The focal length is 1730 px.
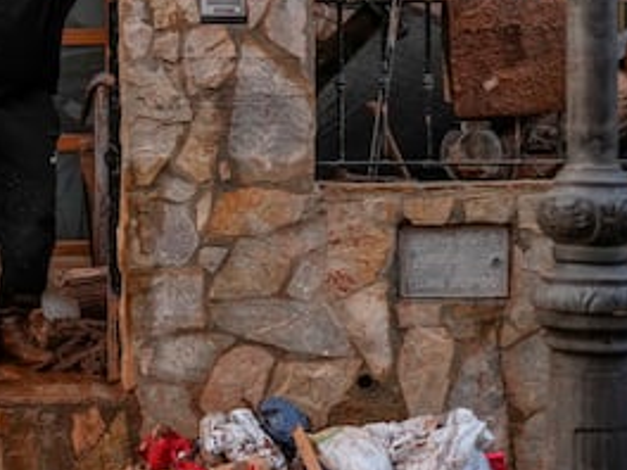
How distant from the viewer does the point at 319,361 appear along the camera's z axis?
627 cm

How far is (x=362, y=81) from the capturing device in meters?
7.44

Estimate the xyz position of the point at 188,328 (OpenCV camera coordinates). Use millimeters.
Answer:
(-448, 336, 6205)

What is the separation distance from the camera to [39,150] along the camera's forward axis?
6659 millimetres

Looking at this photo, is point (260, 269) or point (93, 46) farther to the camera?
point (93, 46)

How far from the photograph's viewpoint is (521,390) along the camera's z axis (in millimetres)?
6394

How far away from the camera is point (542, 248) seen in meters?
6.37

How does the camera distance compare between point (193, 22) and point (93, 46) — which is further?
point (93, 46)

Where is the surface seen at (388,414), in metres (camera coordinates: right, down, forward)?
(0.27, 0.65, 6.33)

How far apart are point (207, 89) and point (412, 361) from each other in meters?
1.24

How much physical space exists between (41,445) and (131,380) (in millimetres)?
392

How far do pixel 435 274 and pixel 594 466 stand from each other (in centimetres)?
227

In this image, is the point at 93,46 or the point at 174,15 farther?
the point at 93,46

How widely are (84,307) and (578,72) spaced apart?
356 cm

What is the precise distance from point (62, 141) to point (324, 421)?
175 inches

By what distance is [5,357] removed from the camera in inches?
264

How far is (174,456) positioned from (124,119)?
1.21 m

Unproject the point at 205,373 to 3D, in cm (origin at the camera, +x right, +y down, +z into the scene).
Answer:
(-39, 50, 623)

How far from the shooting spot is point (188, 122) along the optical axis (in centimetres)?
617

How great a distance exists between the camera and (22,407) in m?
6.08

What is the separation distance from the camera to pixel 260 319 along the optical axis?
6.23m
